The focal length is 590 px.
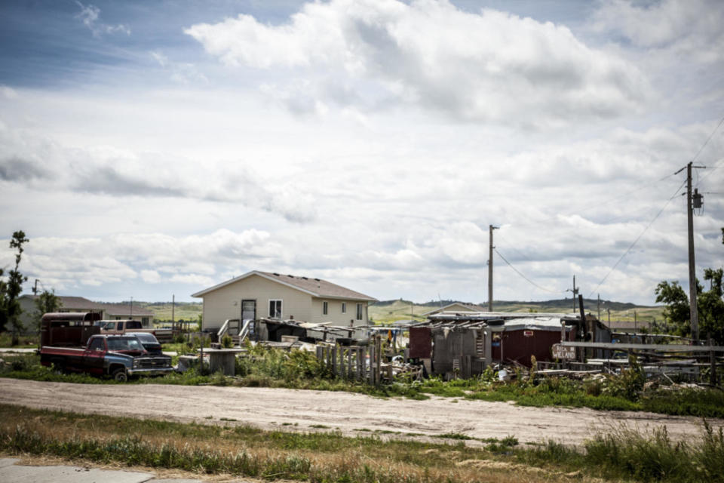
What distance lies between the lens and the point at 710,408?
1659 cm

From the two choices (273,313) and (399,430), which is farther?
(273,313)

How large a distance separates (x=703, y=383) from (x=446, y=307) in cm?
4289

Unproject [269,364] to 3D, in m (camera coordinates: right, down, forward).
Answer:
(-3.71, 4.95, 23.83)

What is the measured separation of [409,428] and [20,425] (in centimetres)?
814

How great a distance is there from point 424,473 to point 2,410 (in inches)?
468

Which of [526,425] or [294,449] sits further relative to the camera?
[526,425]

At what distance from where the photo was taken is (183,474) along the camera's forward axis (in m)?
8.66

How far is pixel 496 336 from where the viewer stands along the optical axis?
27.4 metres

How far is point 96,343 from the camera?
24.0 metres

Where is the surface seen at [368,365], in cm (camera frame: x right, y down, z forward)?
(25, 488, 2333)

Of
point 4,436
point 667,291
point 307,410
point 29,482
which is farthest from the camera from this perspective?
point 667,291

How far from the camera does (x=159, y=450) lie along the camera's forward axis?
31.4ft

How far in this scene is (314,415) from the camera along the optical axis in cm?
1573

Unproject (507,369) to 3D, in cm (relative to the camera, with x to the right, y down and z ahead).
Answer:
(590, 519, 2409)

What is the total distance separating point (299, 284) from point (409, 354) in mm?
16661

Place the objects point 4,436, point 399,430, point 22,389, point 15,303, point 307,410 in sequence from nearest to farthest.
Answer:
point 4,436 < point 399,430 < point 307,410 < point 22,389 < point 15,303

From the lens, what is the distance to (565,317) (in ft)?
91.8

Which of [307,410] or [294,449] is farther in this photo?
[307,410]

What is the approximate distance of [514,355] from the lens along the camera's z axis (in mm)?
27031

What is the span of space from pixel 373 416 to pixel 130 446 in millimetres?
7418

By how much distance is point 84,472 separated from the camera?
8.64m

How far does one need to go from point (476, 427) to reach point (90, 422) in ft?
29.1
